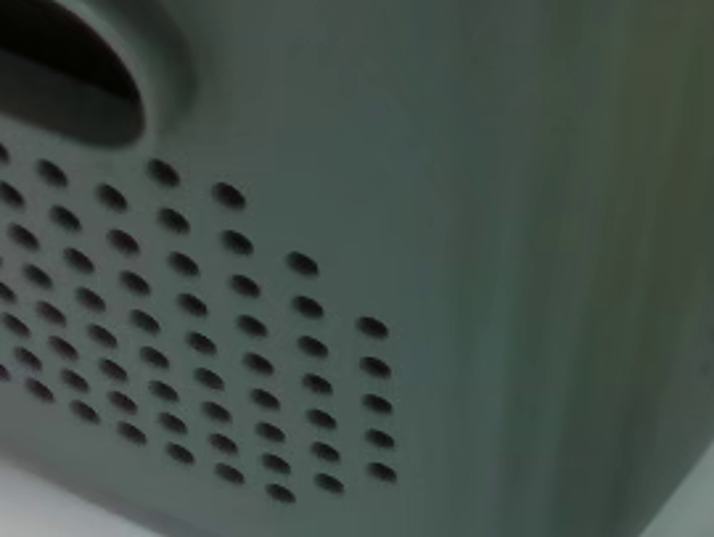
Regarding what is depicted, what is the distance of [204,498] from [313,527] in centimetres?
2.4

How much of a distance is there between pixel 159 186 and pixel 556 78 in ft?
0.22

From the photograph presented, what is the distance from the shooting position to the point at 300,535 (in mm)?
303

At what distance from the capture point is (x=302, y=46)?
0.628 ft

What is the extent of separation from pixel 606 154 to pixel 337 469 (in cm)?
9.5

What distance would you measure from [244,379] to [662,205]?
0.263 ft

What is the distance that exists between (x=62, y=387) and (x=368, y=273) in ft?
0.32

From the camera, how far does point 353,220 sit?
215mm

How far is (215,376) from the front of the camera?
0.27m

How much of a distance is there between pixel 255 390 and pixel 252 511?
0.151 ft

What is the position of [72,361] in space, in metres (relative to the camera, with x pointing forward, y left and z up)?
(0.289, 0.050, -0.017)

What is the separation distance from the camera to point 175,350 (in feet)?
0.87

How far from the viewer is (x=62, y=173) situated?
0.803 ft

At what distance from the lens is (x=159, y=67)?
19.8 centimetres

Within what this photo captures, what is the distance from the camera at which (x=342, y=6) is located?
0.18m

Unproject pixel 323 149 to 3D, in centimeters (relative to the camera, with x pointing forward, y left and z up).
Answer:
(20.5, 0.4, 1.5)

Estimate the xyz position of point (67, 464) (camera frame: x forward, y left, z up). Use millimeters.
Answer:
(333, 59, -40)

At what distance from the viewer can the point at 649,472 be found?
0.30 metres
